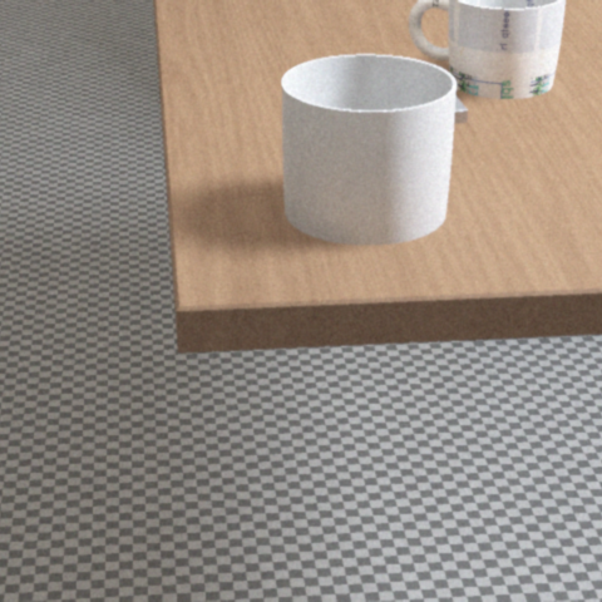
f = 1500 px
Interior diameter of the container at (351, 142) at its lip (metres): 0.102 meters
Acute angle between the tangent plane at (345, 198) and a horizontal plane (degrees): 88 degrees
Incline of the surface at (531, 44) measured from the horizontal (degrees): 87 degrees
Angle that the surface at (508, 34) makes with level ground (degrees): 88 degrees
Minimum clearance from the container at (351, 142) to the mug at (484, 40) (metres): 0.177 meters
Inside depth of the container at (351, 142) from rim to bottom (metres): 0.081 meters
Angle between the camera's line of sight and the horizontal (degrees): 27 degrees
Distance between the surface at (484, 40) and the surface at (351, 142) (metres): 0.282 meters
